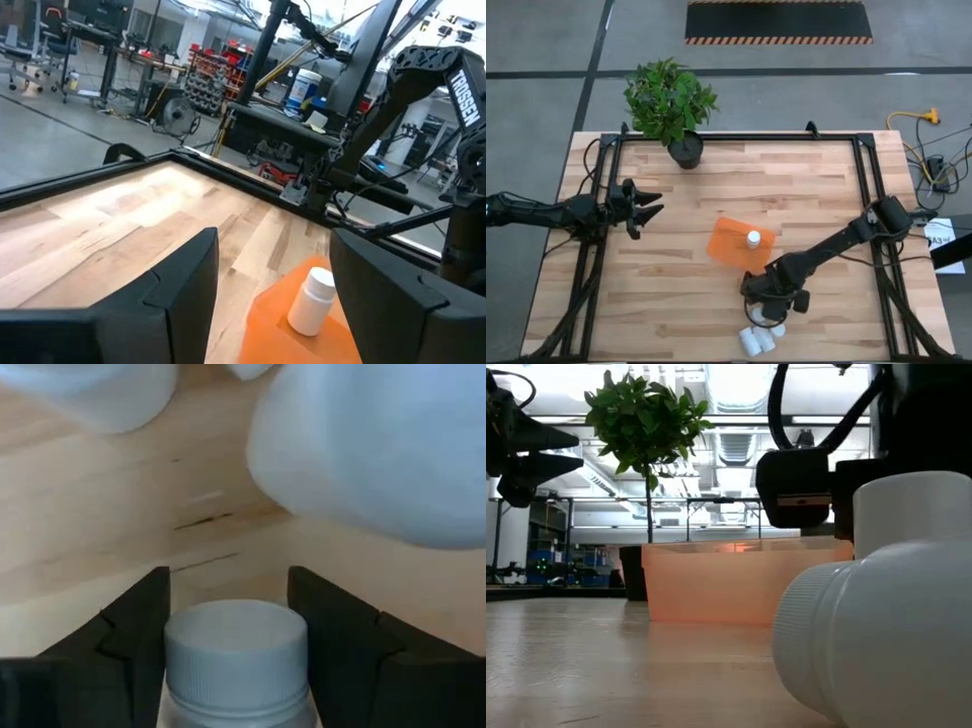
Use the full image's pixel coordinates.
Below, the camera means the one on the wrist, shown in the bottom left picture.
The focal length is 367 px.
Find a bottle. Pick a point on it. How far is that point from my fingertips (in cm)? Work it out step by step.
Where the fingertips would meet: pixel (236, 588), depth: about 10.9 cm
Bottle: pixel (236, 650), depth: about 7.6 cm
Forward = object depth - fingertip depth = 7.6 - 10.9 = -3.3 cm
Right of the fingertips: about -0.3 cm
Down from the fingertips: about 0.7 cm
Total distance = sqrt(forward^2 + right^2 + down^2) = sqrt((-3.3)^2 + (-0.3)^2 + 0.7^2) = 3.4 cm
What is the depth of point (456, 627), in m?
0.12
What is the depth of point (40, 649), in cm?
11.5
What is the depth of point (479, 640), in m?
0.12
